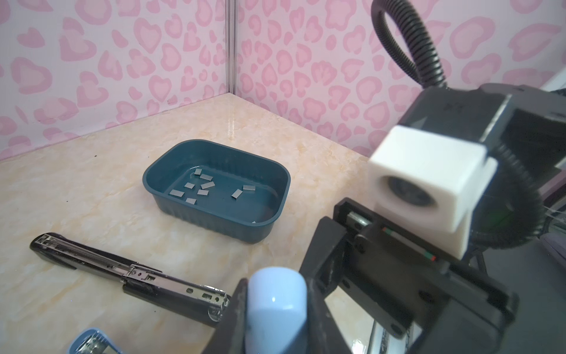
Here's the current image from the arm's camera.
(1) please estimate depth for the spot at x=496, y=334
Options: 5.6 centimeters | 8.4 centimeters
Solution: 8.4 centimeters
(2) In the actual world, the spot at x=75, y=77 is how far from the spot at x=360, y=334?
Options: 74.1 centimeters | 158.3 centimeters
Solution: 74.1 centimeters
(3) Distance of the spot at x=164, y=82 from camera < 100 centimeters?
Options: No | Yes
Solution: Yes
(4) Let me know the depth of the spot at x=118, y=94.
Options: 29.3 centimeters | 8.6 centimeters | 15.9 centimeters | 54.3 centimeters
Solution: 54.3 centimeters
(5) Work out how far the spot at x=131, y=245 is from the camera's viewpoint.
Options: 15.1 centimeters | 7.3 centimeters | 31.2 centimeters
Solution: 31.2 centimeters
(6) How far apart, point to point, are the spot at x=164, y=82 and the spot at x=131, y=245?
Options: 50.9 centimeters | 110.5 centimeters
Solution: 50.9 centimeters
